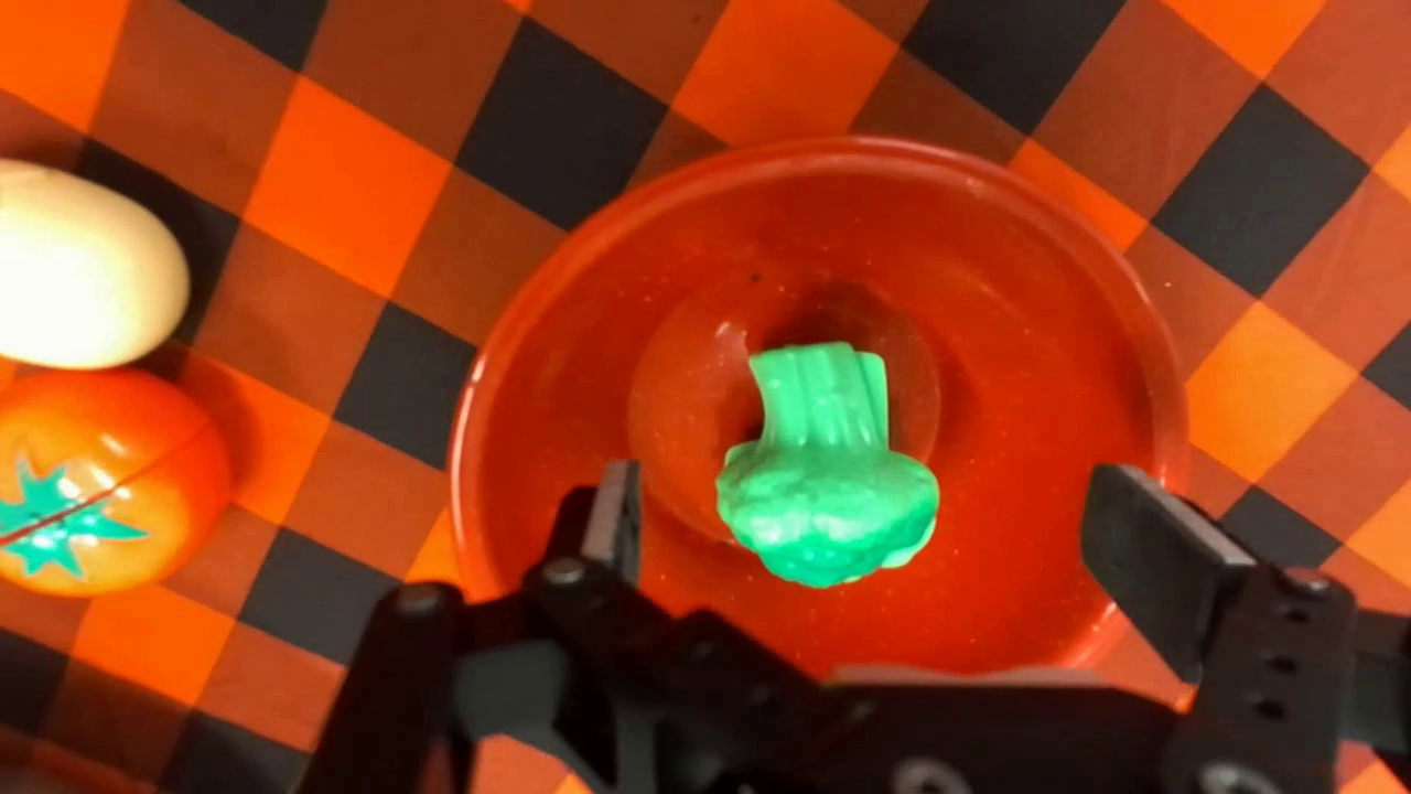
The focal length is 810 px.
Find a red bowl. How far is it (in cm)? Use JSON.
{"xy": [874, 244], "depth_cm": 19.9}
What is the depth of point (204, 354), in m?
0.220
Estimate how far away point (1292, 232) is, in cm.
21.3
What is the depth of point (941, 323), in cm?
21.5
